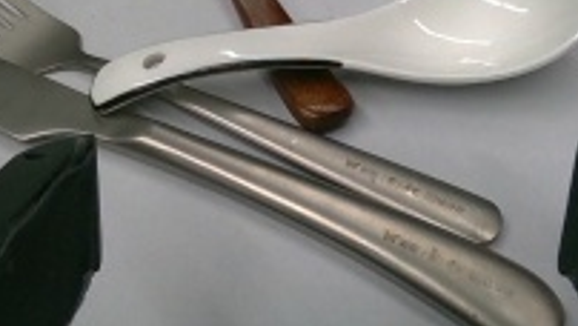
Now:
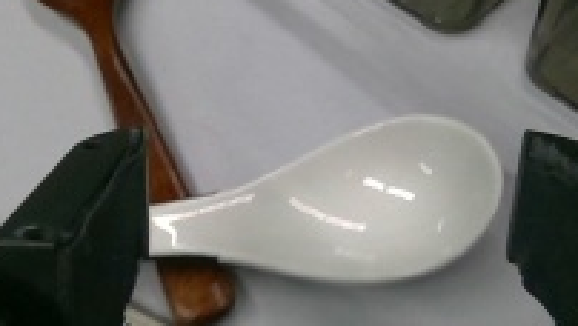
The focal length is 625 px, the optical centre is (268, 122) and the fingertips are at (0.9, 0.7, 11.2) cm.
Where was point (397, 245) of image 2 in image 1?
[506, 52]
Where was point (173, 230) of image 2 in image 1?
[292, 45]
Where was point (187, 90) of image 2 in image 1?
out of view
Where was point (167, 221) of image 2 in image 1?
[285, 39]
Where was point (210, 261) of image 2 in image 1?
[329, 71]
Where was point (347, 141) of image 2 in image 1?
out of view
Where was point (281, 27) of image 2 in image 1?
out of view
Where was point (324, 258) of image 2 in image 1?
[440, 64]
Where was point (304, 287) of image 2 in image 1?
[418, 97]
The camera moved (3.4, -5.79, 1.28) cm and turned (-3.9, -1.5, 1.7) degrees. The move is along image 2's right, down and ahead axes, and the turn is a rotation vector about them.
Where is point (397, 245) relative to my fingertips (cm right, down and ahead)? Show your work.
Same point in image 1: (506, 52)
Lens distortion: small
Corrected for the turn = (506, 52) rotated by (3.9, 1.5, -1.7) degrees = (525, 0)
Shift in y = 0 - 245 = -245 px
Pixels from centre = 0 - 122 = -122 px
Depth = (focal length * move down - pixels from centre * move ahead) / shift = (625 * (-5.79) - (-122) * 1.28) / (-245) = (-3618.75 - (-156.16)) / (-245) = -3462.59 / (-245) = 14.1 cm
Right of the camera = (x - centre x) * depth / focal length = (397 - 268) * 14.1 / 625 = 2.9 cm
Down from the camera = (y - centre y) * depth / focal length = (245 - 122) * 14.1 / 625 = 2.8 cm
From the fingertips = (right, down, depth) - fingertips = (2.9, 2.8, 14.1) - (0.9, 0.7, 11.2) = (2.0, 2.1, 2.9) cm
Between the fingers? no
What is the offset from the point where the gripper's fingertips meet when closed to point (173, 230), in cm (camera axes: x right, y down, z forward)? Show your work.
Same point in image 1: (292, 45)
Lens distortion: small
Corrected for the turn = (292, 45) rotated by (3.9, 1.5, -1.7) degrees = (306, 0)
Shift in y = 0 - 230 = -230 px
Pixels from centre = 0 - 122 = -122 px
Depth = (focal length * move down - pixels from centre * move ahead) / shift = (625 * (-5.79) - (-122) * 1.28) / (-230) = (-3618.75 - (-156.16)) / (-230) = -3462.59 / (-230) = 15.1 cm
Right of the camera = (x - centre x) * depth / focal length = (173 - 268) * 15.1 / 625 = -2.3 cm
Down from the camera = (y - centre y) * depth / focal length = (230 - 122) * 15.1 / 625 = 2.6 cm
From the fingertips = (right, down, depth) - fingertips = (-2.3, 2.6, 15.1) - (0.9, 0.7, 11.2) = (-3.2, 1.9, 3.9) cm
Between the fingers? no
